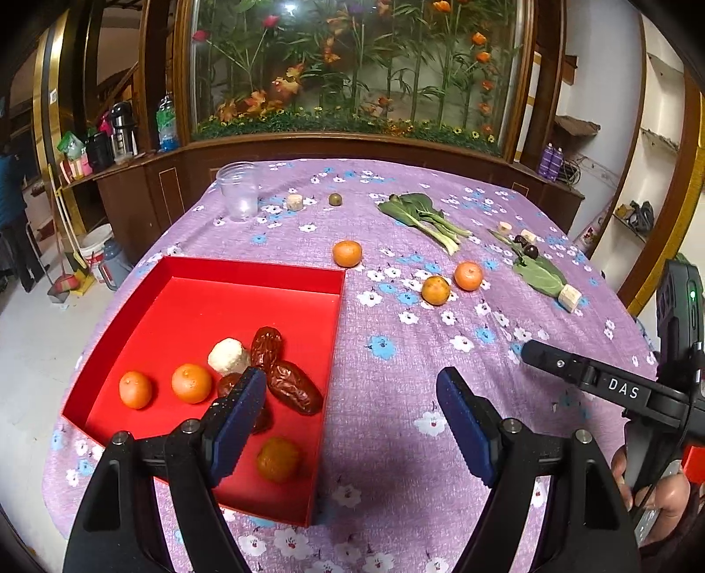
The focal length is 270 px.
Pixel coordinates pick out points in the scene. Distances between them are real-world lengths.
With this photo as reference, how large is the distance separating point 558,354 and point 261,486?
0.738 ft

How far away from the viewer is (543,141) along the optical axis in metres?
1.110

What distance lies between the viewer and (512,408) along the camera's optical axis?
203mm

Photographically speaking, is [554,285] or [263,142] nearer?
[554,285]

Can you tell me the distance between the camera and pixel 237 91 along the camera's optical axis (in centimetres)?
97.3

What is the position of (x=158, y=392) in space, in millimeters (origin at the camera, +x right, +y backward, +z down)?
(-172, -185, 85)

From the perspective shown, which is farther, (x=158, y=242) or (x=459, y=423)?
(x=158, y=242)

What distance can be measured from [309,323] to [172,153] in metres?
1.383

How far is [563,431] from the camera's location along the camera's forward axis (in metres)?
0.180

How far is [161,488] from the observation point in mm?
126

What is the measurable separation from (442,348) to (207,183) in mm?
1464

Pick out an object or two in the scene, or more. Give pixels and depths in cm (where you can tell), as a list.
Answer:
- person (9,197)
- small green fruit (336,199): 46.0 cm
- red tray (256,266): 28.0 cm
- white chunk (227,355): 20.0 cm
- clear plastic cup (238,191)

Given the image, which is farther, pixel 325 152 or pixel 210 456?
pixel 325 152

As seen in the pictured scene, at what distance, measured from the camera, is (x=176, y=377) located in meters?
0.176

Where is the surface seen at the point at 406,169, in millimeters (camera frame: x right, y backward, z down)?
(146, -654, -339)

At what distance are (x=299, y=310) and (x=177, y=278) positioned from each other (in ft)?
0.576

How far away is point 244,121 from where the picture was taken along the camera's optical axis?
1071 mm

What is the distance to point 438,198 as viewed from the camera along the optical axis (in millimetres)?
549
